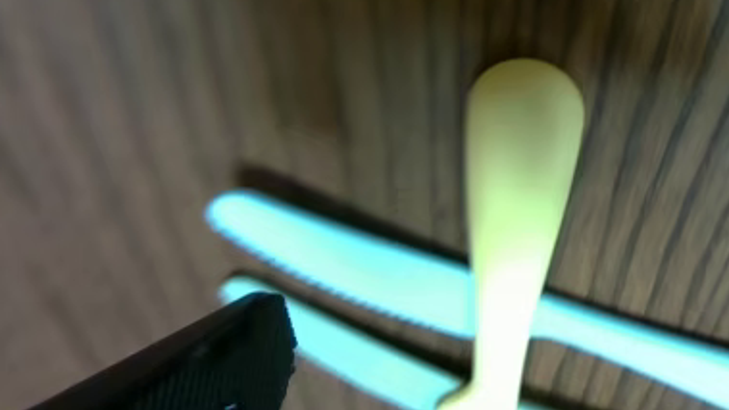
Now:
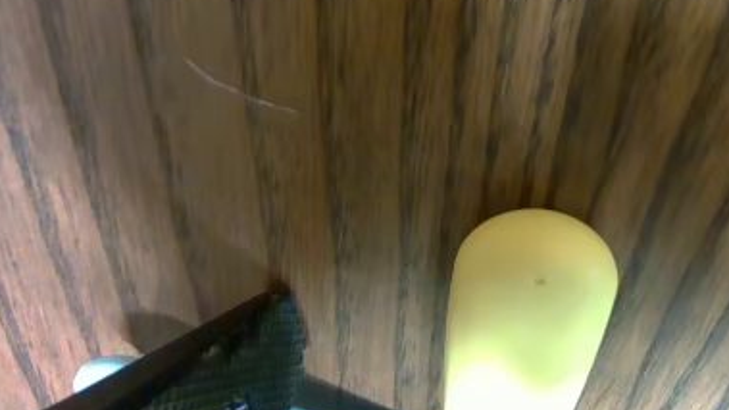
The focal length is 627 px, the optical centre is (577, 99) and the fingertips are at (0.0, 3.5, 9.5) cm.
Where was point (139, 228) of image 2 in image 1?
[247, 92]
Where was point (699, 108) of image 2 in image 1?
out of view
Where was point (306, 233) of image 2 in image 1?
[362, 89]
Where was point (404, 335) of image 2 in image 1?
[437, 174]
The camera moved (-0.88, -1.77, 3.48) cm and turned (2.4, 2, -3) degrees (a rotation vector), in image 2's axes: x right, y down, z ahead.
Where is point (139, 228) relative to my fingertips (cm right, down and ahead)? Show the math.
Match in image 1: (247, 92)
Lens distortion: small
Corrected for the turn = (247, 92) rotated by (-2.4, -2, 3) degrees = (219, 100)
Disparity in y = 100 - 228 = -128 px
Pixels from centre = 100 - 99 = 1 px
Depth = (focal length * move down - pixels from centre * move ahead) / disparity = (627 * (-1.77) - 1 * 3.48) / (-128) = (-1109.79 - 3.48) / (-128) = -1113.27 / (-128) = 8.7 cm
Right of the camera = (x - centre x) * depth / focal length = (139 - 577) * 8.7 / 627 = -6.1 cm
Down from the camera = (y - centre y) * depth / focal length = (228 - 99) * 8.7 / 627 = 1.8 cm
From the fingertips = (right, down, depth) - fingertips = (-6.1, 1.8, 8.7) - (0.0, 3.5, 9.5) = (-6.1, -1.7, -0.8) cm
Between the fingers? no
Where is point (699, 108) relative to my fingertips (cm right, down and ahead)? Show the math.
Match in image 1: out of view, so can't triangulate
Estimated depth: about 7.8 cm
Right of the camera = (x - centre x) * depth / focal length = (699 - 577) * 7.8 / 627 = 1.5 cm
Down from the camera = (y - centre y) * depth / focal length = (108 - 99) * 7.8 / 627 = 0.1 cm
From the fingertips = (right, down, depth) - fingertips = (1.5, 0.1, 7.8) - (0.0, 3.5, 9.5) = (1.5, -3.4, -1.7) cm
Between the fingers? no
